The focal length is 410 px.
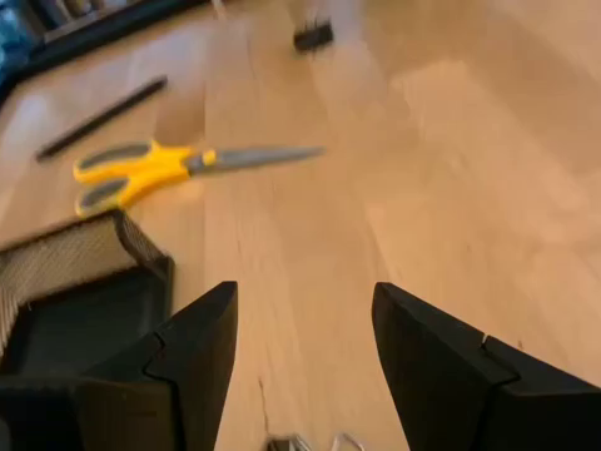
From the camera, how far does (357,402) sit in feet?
0.519

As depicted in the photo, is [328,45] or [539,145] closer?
[539,145]

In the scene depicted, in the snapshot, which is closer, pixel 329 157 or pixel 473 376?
pixel 473 376

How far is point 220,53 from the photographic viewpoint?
1.316 feet

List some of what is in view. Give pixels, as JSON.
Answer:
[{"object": "small black clip", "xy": [281, 445]}]

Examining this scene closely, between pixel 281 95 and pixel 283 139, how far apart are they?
5.6cm

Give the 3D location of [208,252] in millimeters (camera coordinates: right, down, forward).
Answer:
(-53, 16, 231)

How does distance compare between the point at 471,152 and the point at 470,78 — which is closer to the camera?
the point at 471,152

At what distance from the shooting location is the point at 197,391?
64mm

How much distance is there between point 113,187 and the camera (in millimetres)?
291

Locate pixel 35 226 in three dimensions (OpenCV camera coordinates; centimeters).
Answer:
(-20.8, 0.0, 30.1)

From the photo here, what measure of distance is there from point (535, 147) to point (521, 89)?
0.164 ft

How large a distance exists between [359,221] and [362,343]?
0.221 ft

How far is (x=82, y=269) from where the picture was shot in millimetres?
250

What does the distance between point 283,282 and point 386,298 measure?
11.1cm

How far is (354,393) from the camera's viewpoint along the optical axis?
0.160m

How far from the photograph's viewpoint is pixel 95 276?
0.242 metres

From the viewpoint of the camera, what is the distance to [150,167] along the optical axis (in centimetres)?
28.7
